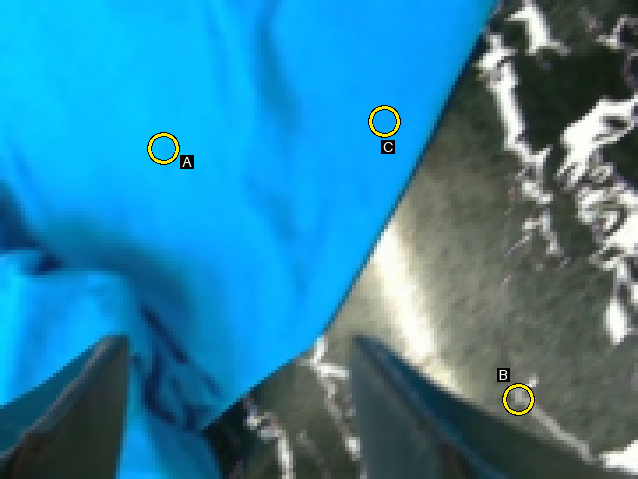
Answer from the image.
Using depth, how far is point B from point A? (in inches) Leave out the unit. 7
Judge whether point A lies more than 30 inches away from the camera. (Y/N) N
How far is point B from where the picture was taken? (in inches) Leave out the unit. 10
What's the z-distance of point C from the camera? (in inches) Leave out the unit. 10
